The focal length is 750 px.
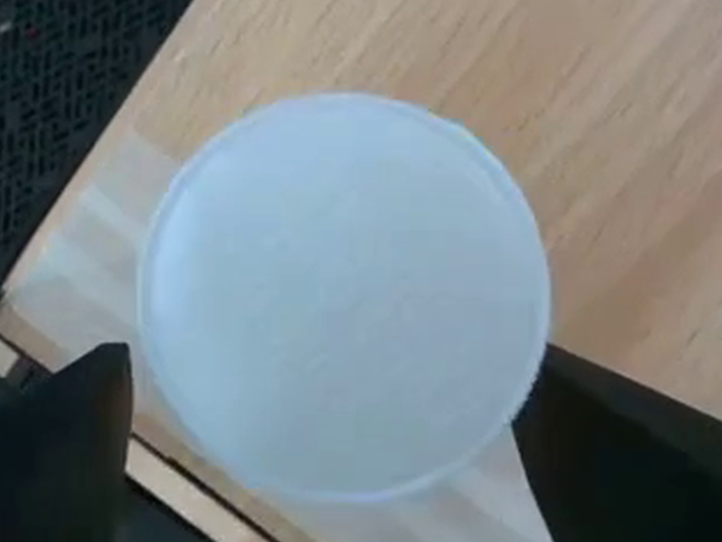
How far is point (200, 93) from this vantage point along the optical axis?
14.2cm

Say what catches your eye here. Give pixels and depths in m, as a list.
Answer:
- white-capped bottle [341, 295]: 0.079 m
- shelf [660, 79]: 0.146 m

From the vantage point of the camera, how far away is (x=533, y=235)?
0.080 meters

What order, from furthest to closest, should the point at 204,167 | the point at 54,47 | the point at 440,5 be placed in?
the point at 54,47 → the point at 440,5 → the point at 204,167

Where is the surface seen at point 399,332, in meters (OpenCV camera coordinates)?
(0.004, 0.006, 0.080)

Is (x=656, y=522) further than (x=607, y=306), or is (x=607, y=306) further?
(x=607, y=306)

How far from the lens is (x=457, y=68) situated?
144 millimetres

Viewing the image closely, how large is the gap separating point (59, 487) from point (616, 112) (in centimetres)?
11.8

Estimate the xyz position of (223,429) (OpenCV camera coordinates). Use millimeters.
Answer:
(-15, 17, 80)

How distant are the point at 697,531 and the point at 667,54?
0.100 m

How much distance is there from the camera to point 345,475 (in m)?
0.080

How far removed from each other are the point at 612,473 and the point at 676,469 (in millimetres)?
11

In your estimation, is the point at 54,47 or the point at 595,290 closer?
the point at 595,290

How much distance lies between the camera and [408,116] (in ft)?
0.259

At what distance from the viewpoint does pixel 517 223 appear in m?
0.080

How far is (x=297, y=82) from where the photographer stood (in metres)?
0.143

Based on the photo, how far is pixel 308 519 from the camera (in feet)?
0.486

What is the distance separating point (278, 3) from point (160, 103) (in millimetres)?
30
